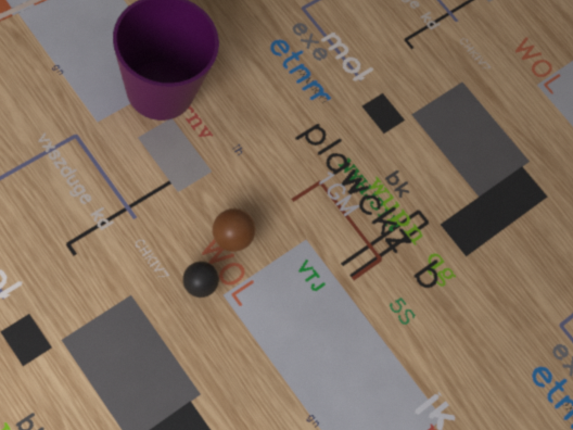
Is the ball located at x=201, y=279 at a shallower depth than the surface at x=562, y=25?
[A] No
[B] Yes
B
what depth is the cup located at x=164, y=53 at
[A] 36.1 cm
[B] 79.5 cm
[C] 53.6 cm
B
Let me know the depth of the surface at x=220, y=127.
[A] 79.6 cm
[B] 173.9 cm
A
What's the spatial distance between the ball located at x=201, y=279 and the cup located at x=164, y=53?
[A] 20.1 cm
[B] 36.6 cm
A
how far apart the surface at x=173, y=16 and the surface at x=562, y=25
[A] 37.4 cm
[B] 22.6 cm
A
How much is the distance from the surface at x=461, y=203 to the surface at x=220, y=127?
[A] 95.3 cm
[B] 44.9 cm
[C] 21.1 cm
C
